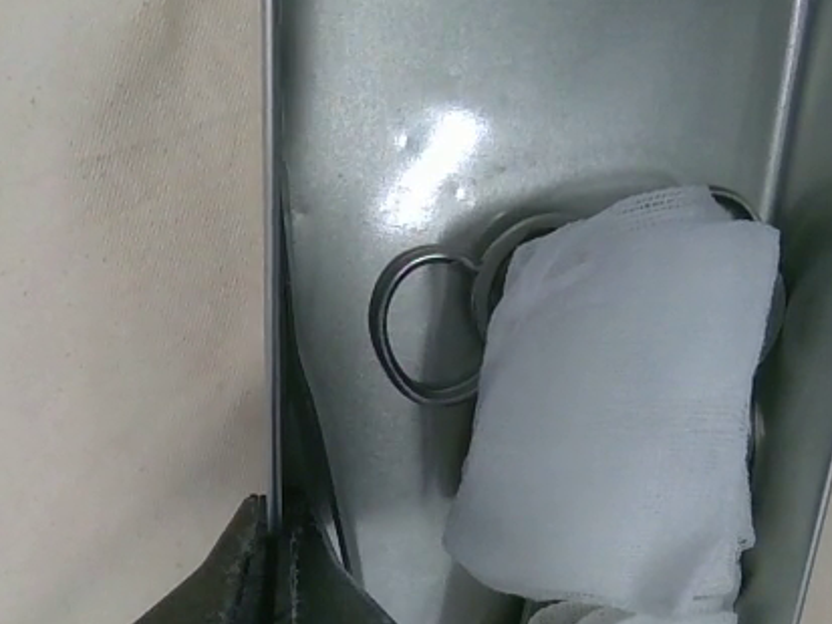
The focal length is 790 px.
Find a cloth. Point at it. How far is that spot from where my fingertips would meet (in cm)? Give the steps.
Where the fingertips would meet: at (283, 506), depth ≈ 14.8 cm
Cloth: at (603, 496), depth ≈ 13.0 cm
Forward = object depth - fingertip depth = 13.0 - 14.8 = -1.8 cm
Right of the fingertips ≈ 5.4 cm
Down from the fingertips ≈ -0.5 cm
Total distance = √(forward² + right² + down²) = √((-1.8)² + 5.4² + (-0.5)²) = 5.7 cm
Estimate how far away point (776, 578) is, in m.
0.16
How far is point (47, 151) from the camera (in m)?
0.14
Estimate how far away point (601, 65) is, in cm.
13.3
